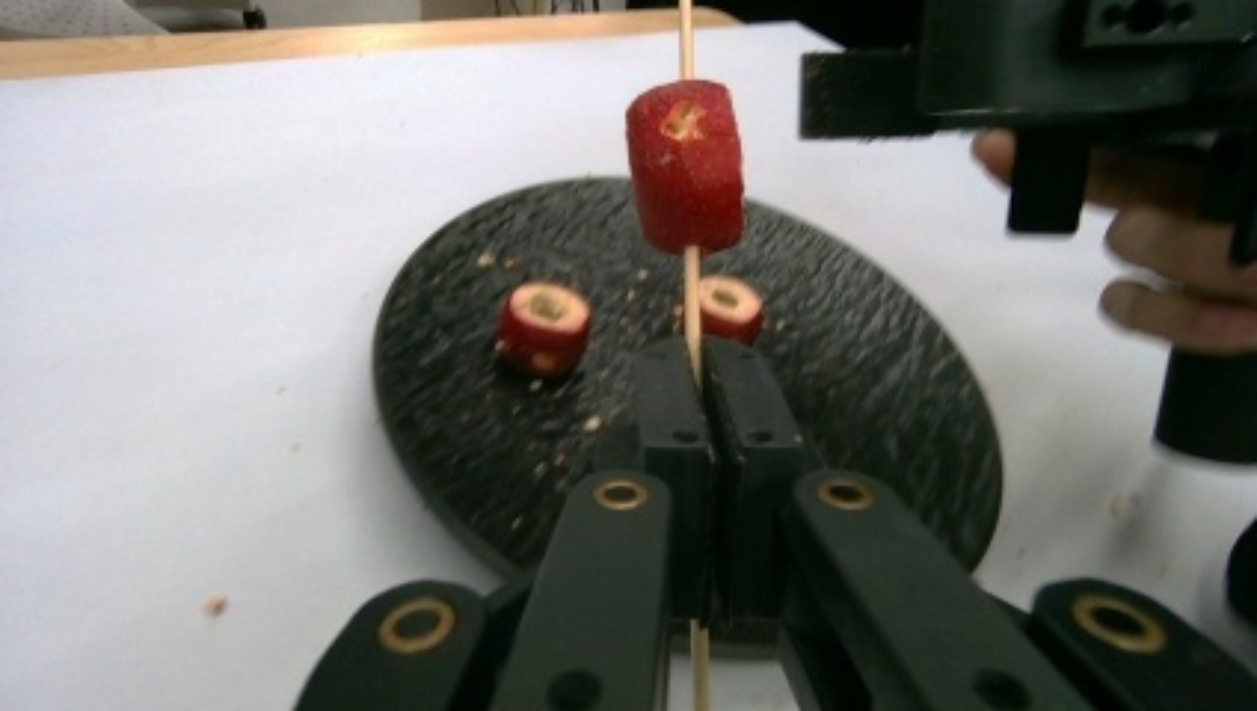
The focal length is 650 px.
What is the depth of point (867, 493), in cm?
6.7
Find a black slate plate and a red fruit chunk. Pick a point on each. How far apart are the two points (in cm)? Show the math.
Black slate plate: pixel (490, 428), depth ≈ 18.8 cm
Red fruit chunk: pixel (683, 125), depth ≈ 8.8 cm
Difference in the image plane ≈ 7.1 cm
Depth difference = 18.8 - 8.8 = 10.0 cm
Distance = √(difference in the image plane² + depth difference²) = √(7.1² + 10.0²) = 12.3 cm
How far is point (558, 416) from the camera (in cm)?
20.0
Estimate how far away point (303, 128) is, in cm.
30.8
